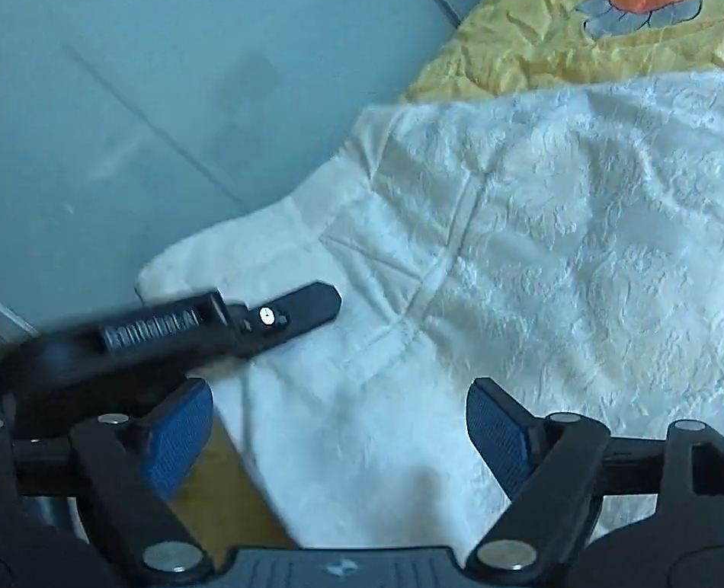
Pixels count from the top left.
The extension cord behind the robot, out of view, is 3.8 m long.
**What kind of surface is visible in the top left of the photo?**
A pale bluish tiled surface

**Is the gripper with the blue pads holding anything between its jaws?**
No, its jaws are open and it doesn't appear to be holding anything.

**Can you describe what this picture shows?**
A white piece of fabric with seams and a raised pattern, which looks like a garment, is spread out below a black gripper with blue pads. Another black mechanical part reaches in from the left over the fabric. Some yellow cloth with a printed design is at the top right, and a pale bluish tiled surface is at the top left.

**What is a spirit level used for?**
It is used to check whether a surface is perfectly horizontal or vertical.

**How much more depth does point (360,20) have than the white pants at (616,279)?**
56.9 cm

**What's the camera-distance offset of point (364,93) beyond point (104,279)?**
13.3 cm

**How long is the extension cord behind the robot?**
3.8 m

